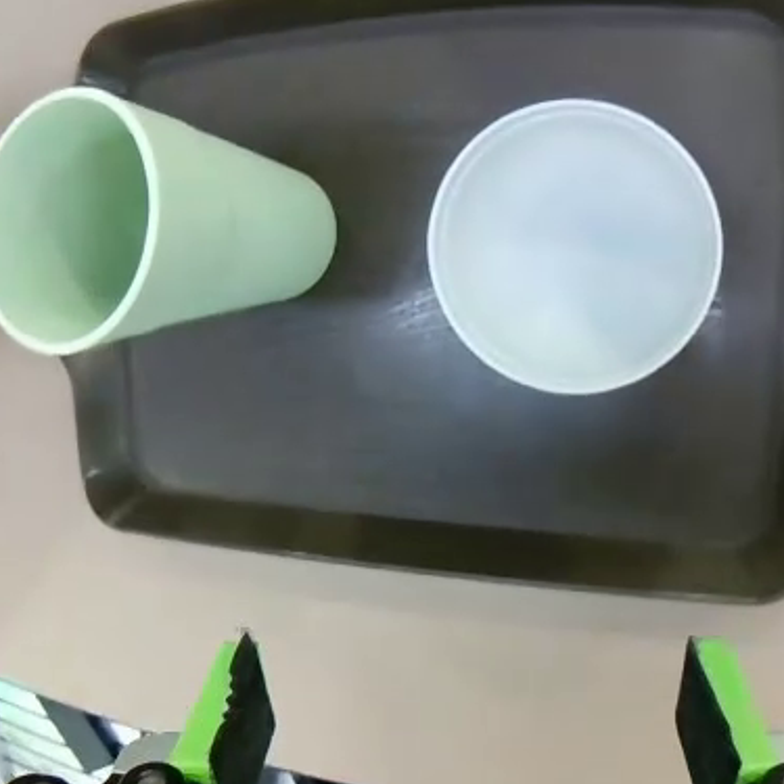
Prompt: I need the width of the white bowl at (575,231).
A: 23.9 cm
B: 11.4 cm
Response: B

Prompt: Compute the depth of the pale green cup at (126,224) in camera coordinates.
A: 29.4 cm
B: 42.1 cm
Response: A

